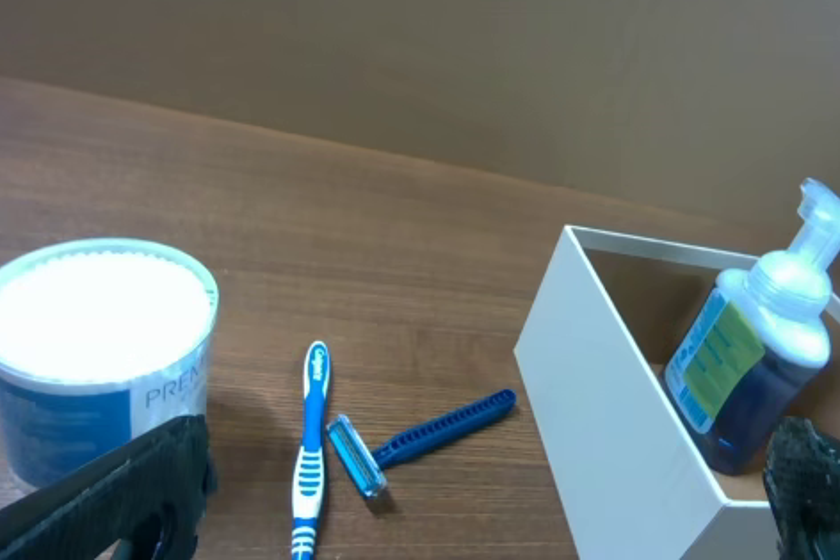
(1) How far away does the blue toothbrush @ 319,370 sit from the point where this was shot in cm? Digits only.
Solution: 31.5
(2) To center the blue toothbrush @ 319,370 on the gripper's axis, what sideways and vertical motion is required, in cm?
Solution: left by 9.5, down by 12.9
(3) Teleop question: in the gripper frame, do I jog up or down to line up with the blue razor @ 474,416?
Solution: down
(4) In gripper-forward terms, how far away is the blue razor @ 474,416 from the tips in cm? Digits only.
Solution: 17.3
